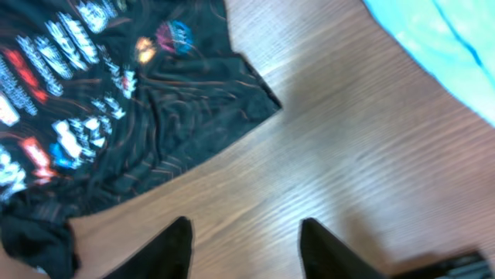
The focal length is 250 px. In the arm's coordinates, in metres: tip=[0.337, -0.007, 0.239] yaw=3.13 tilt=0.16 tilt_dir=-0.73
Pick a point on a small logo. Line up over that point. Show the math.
Small logo: at (174, 35)
Spot straight below the gripper: (270, 105)
Offset right in the picture ~ -0.125 m
Offset up in the picture ~ 0.087 m
Picture right, in the arm's axes = (cos(yaw), sin(yaw)) = (cos(3.13), sin(3.13)) = (-1.000, 0.012)
Picture up, in the arm's axes = (-sin(yaw), cos(yaw)) = (-0.012, -1.000)
Move = offset right * picture right + offset up * picture up = -0.125 * (-1.000, 0.012) + 0.087 * (-0.012, -1.000) = (0.124, -0.088) m
New position = tip + move = (0.337, -0.007) + (0.124, -0.088) = (0.461, -0.095) m
Length of the move = sqrt(0.124**2 + (-0.088)**2) = 0.152 m
Lined up before moving (within 0.02 m)? 0.152 >= 0.02, so no
